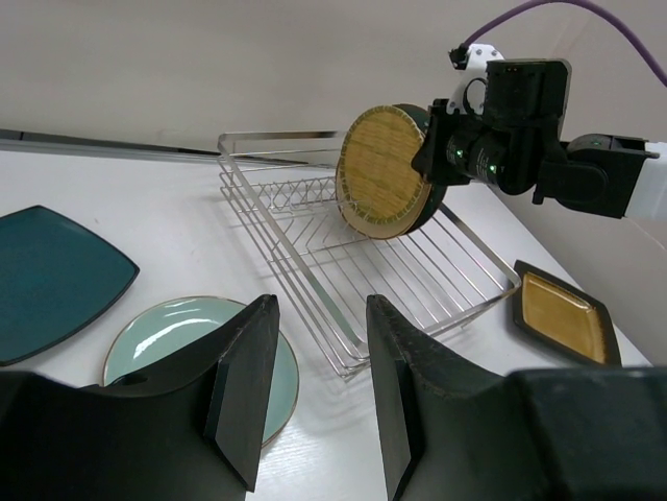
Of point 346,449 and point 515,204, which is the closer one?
point 346,449

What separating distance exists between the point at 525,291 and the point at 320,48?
561 mm

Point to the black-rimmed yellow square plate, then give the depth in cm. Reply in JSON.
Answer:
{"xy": [563, 313], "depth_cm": 73.5}

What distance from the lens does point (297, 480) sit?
1.311 feet

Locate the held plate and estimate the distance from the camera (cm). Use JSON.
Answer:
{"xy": [384, 172], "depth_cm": 62.6}

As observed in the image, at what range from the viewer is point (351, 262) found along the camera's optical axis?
0.66 m

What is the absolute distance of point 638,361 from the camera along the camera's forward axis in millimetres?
727

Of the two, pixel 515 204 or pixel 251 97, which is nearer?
pixel 251 97

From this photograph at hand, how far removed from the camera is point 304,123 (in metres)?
0.79

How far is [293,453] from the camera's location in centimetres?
41.6

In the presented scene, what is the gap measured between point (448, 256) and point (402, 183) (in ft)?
0.72

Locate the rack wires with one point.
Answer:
(313, 271)

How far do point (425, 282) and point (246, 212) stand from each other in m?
0.32

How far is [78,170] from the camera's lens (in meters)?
0.60

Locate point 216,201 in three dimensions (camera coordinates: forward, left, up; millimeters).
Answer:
(655, 193, 87)

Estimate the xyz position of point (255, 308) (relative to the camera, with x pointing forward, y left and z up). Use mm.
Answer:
(126, 25, -16)

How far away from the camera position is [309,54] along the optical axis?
0.69 m

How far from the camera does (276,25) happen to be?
641 mm

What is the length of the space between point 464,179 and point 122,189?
488mm
